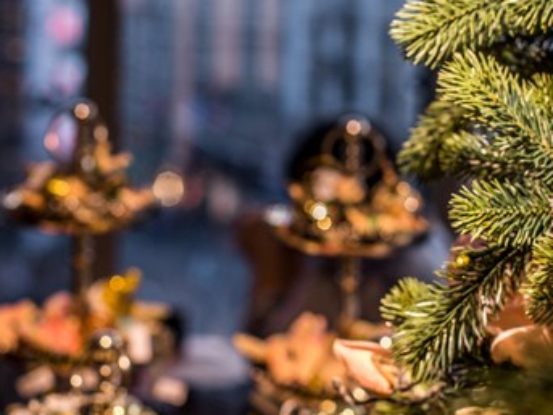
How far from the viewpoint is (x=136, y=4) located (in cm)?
422

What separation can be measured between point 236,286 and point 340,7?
2.65 feet

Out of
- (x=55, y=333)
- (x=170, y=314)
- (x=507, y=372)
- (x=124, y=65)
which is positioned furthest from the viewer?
(x=124, y=65)

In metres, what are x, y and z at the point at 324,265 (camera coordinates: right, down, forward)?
(0.10, 0.12, 3.28)

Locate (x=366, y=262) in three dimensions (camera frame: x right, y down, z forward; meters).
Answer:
(0.18, 0.11, 3.20)

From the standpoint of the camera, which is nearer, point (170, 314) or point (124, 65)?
point (170, 314)

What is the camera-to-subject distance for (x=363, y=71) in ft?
14.1

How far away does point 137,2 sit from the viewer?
4.22 meters

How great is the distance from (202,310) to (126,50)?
0.73m

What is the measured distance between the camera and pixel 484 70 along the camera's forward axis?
3.05 feet

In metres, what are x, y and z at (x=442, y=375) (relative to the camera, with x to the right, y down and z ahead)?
(0.09, 0.09, 0.88)

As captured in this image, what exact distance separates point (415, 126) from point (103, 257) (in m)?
3.21

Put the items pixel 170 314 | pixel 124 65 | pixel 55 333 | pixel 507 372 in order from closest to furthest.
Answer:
pixel 507 372 → pixel 55 333 → pixel 170 314 → pixel 124 65

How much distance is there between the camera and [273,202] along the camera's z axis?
4300 millimetres

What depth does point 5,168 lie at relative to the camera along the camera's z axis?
4.28 metres

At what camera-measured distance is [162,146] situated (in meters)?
4.28

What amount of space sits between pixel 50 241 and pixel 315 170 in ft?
7.16

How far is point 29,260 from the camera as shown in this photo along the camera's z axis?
4.30 meters

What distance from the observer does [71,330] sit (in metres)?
2.33

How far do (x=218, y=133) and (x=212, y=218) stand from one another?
233mm

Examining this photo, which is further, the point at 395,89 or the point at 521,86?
the point at 395,89

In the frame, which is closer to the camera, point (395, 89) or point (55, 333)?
point (55, 333)

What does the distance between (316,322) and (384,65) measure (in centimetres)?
225
